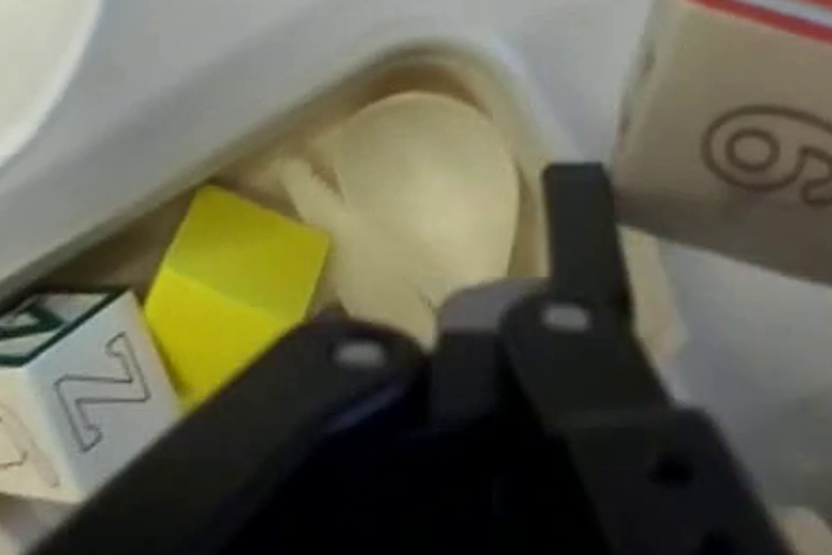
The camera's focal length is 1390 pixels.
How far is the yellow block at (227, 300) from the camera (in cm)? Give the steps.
Actual size ≈ 4.2 cm
Edge pixels: (180, 395), (272, 211)
Size in pixels = sqrt((272 - 180)^2 + (395 - 211)^2) = 206 px
Depth = focal length * actual size / size in pixels = 1390 * 4.2 / 206 = 28.3 cm
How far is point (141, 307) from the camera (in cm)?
29.3
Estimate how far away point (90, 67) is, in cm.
28.0
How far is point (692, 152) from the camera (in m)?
0.152
